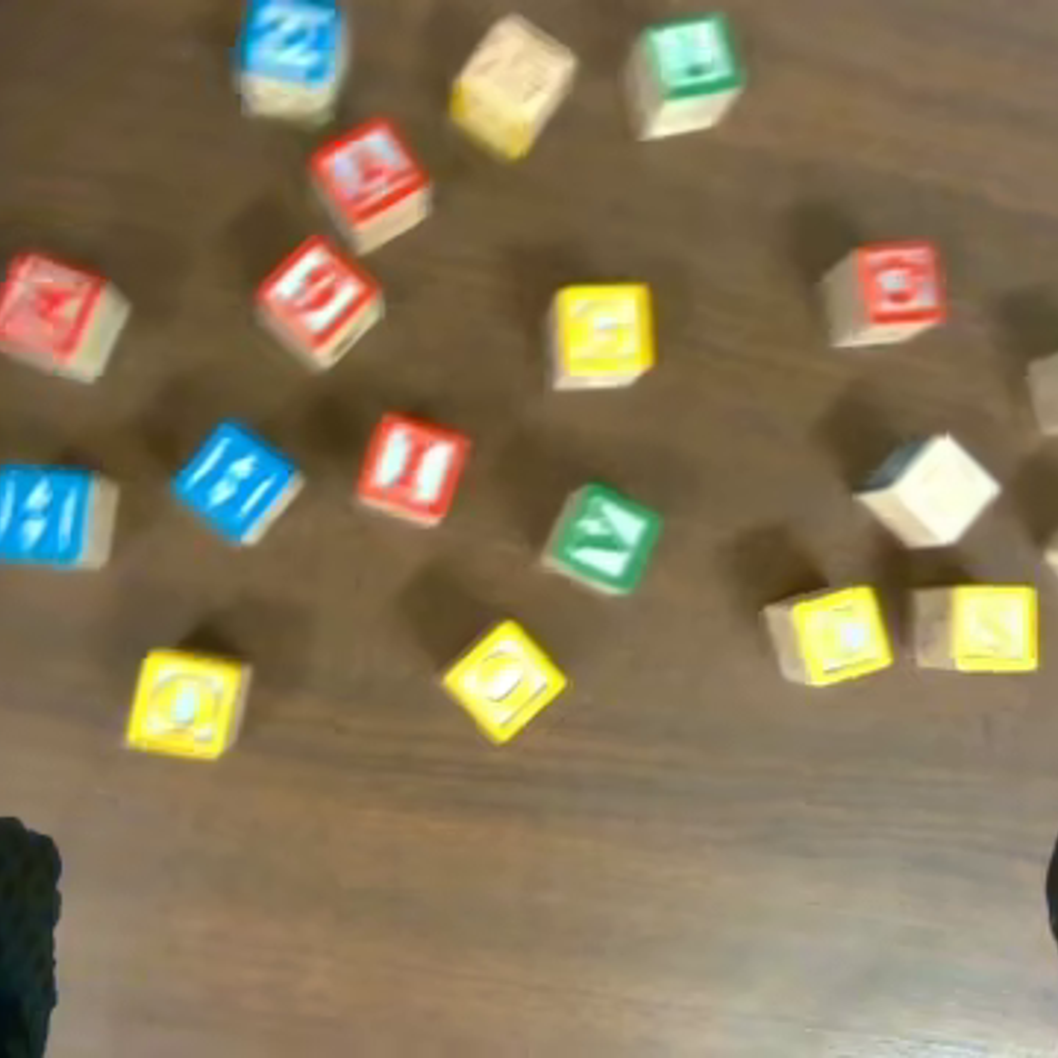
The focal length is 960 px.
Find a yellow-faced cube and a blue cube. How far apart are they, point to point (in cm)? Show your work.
Yellow-faced cube: at (603, 312), depth ≈ 34.3 cm
Blue cube: at (239, 483), depth ≈ 32.0 cm
Offset across the image ≈ 13.9 cm
Depth offset = 34.3 - 32.0 = 2.3 cm
Distance = √(offset across the image² + depth offset²) = √(13.9² + 2.3²) = 14.1 cm
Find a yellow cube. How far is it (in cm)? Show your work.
Location: (506, 680)
Edge pixels: (469, 713), (539, 650)
Apparent size = √((539 - 469)² + (713 - 650)²) = 94 px
True size ≈ 3.2 cm
Distance from the camera = focal length × true size / apparent size = 960 × 3.2 / 94 = 32.7 cm
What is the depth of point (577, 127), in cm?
38.1
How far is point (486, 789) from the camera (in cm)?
35.2
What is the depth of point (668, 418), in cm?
37.6
